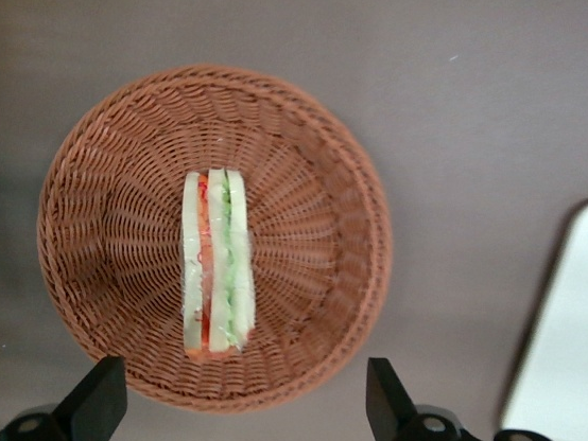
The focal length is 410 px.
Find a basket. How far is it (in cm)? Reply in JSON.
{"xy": [310, 164], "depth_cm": 36.0}
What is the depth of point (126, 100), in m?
0.314
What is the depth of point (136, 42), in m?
0.357
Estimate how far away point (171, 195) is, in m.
0.369
